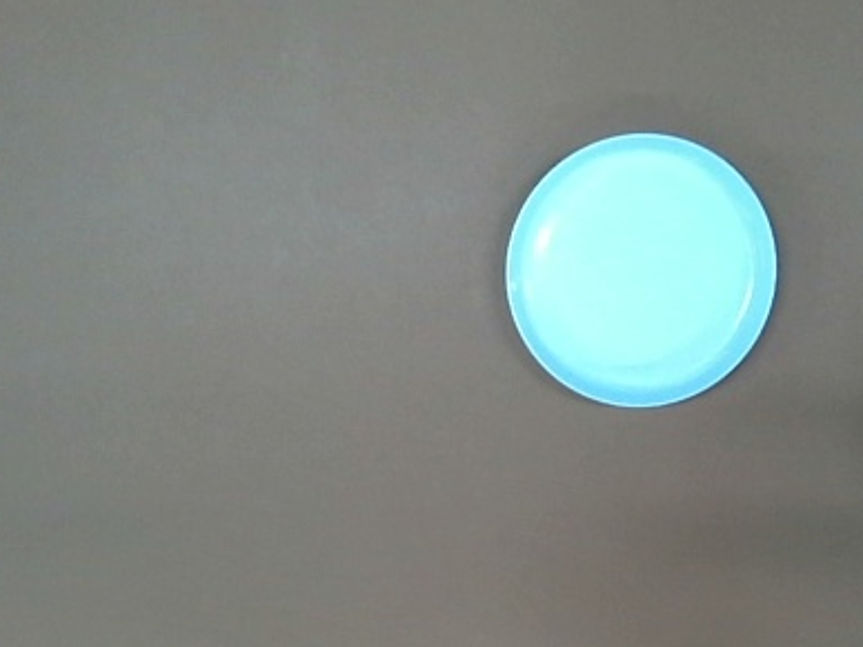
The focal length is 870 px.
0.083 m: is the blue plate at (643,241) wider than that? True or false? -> true
